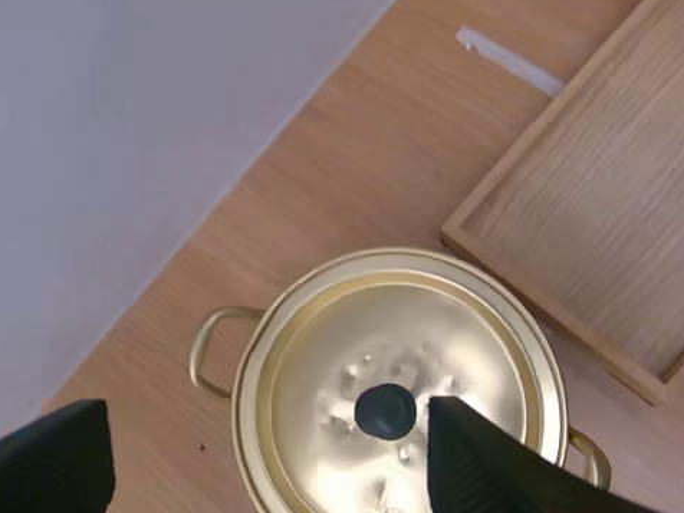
From the spot at pixel (x=309, y=263) to the black knob at pixel (x=385, y=408) it is 0.155 meters.
The distance from the spot at pixel (x=630, y=52) to the spot at pixel (x=460, y=26) is 0.114 meters.
Depth-wise, of the spot at pixel (x=309, y=263) and the black knob at pixel (x=385, y=408), the nearer is the black knob at pixel (x=385, y=408).
Measured from the camera, the spot at pixel (x=630, y=52) is 0.371 meters away.
The camera depth at the spot at pixel (x=460, y=26) is 0.413 meters.
